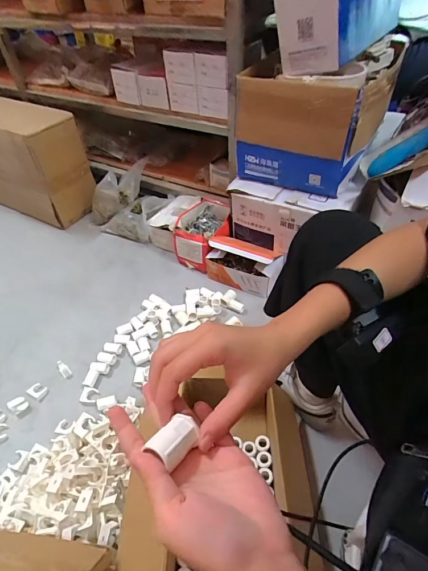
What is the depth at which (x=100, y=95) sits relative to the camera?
3.335 feet

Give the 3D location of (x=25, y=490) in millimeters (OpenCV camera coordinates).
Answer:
(-316, 344, 562)

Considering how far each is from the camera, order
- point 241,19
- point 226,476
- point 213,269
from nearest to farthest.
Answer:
point 226,476, point 241,19, point 213,269

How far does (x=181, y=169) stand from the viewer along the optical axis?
1166 mm

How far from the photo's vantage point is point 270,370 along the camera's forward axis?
260mm

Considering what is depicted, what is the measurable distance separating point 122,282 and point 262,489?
858 mm

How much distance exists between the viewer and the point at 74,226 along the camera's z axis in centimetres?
117.4

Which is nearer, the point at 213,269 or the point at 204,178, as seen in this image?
the point at 213,269

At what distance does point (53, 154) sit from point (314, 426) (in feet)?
3.426

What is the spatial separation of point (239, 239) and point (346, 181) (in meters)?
0.325

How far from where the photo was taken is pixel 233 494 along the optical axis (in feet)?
0.686

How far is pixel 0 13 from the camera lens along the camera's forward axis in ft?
3.120

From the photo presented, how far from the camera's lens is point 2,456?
647 mm

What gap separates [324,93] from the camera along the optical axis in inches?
24.64

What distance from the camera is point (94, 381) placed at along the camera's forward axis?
2.453 ft

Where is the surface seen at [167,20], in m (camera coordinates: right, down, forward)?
(-0.102, -0.584, 0.740)

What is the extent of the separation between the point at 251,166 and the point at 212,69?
234 millimetres

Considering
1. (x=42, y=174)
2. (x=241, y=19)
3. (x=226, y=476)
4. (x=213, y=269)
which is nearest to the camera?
(x=226, y=476)

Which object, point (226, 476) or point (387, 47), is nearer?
point (226, 476)

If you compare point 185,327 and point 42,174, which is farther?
point 42,174

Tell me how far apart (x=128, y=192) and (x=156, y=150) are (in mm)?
245

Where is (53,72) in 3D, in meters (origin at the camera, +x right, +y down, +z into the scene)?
(-0.521, -0.693, 1.088)

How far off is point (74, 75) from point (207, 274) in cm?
73.5
